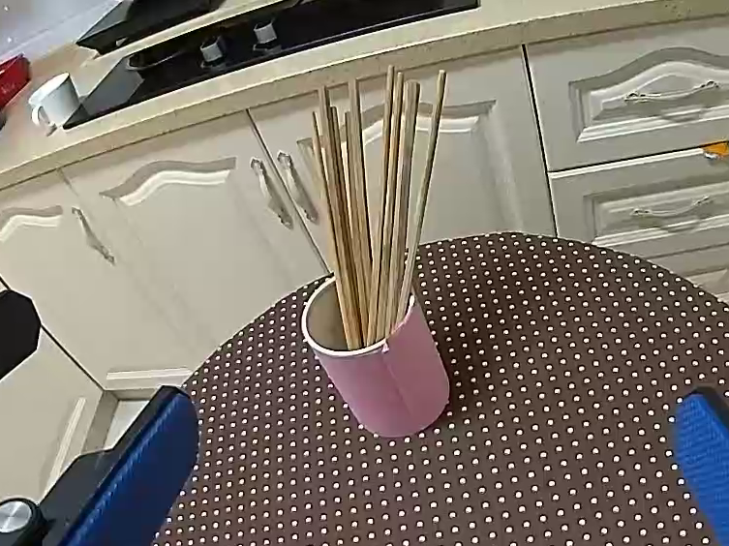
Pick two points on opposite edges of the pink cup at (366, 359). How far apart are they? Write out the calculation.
True size ≈ 7.4 cm
Opposite edges: (331, 380), (427, 324)
Apparent size = √((427 − 331)² + (380 − 324)²) = 111 px
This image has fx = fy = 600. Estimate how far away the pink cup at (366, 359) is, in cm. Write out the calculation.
Depth = focal length × true size ÷ apparent size = 600 × 7.4 ÷ 111 = 40.0 cm
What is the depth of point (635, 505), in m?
0.342
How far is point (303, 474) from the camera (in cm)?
42.1
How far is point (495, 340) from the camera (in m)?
0.476
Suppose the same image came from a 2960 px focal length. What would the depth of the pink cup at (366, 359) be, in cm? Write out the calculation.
Depth = focal length × true size ÷ apparent size = 2960 × 7.4 ÷ 111 = 197.3 cm
